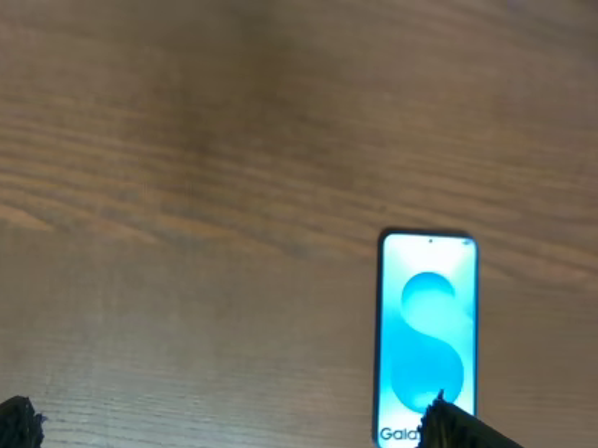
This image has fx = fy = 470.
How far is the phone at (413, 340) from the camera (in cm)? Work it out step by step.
Actual span ≈ 7.4 cm
Edges: (377, 340), (476, 342)
Span in the image = √((476 − 377)² + (342 − 340)²) = 99 px
Distance from the camera = focal length × actual span / span in the image = 470 × 7.4 / 99 = 35.1 cm
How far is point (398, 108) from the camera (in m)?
0.36
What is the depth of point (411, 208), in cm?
35.1
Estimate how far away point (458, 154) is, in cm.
36.0
